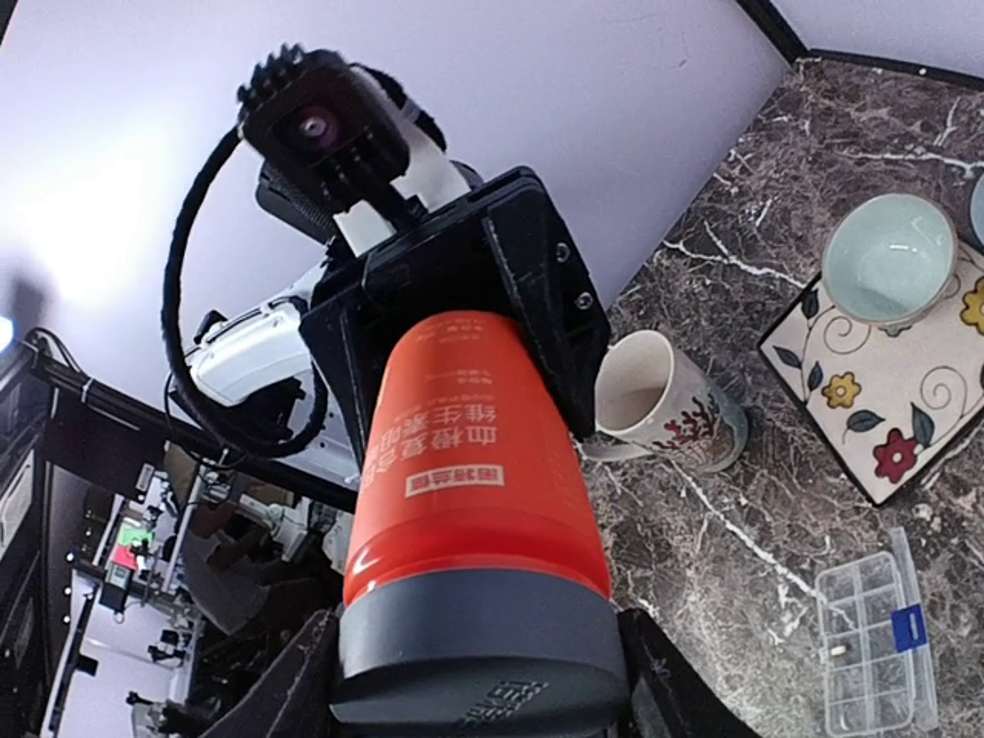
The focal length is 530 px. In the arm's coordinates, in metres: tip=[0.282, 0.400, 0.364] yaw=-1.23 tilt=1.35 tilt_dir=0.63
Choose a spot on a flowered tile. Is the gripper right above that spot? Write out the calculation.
Flowered tile: pixel (889, 395)
Spot straight below the gripper: (892, 658)
Gap right in the picture: about 0.076 m
Gap up in the picture: about 0.184 m
Picture right, in the arm's axes = (cos(yaw), sin(yaw)) = (cos(-1.23), sin(-1.23)) = (0.334, -0.942)
Picture up, in the arm's axes = (-sin(yaw), cos(yaw)) = (0.942, 0.334)
Move = gap right * picture right + gap up * picture up = 0.076 * (0.334, -0.942) + 0.184 * (0.942, 0.334) = (0.199, -0.010) m
Target = tip + move = (0.282, 0.400) + (0.199, -0.010) = (0.481, 0.390) m
Distance to move = sqrt(0.199^2 + (-0.010)^2) = 0.199 m
Lined up (within 0.02 m)? 0.199 >= 0.02, so no
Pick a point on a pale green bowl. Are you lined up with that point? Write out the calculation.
Pale green bowl: pixel (889, 257)
Spot straight below the gripper: (892, 658)
Gap right in the picture: about 0.143 m
Gap up in the picture: about 0.269 m
Picture right, in the arm's axes = (cos(yaw), sin(yaw)) = (cos(-1.23), sin(-1.23)) = (0.334, -0.942)
Picture up, in the arm's axes = (-sin(yaw), cos(yaw)) = (0.942, 0.334)
Move = gap right * picture right + gap up * picture up = 0.143 * (0.334, -0.942) + 0.269 * (0.942, 0.334) = (0.301, -0.045) m
Target = tip + move = (0.282, 0.400) + (0.301, -0.045) = (0.583, 0.355) m
Distance to move = sqrt(0.301^2 + (-0.045)^2) = 0.304 m
Lined up (within 0.02 m)? 0.304 >= 0.02, so no
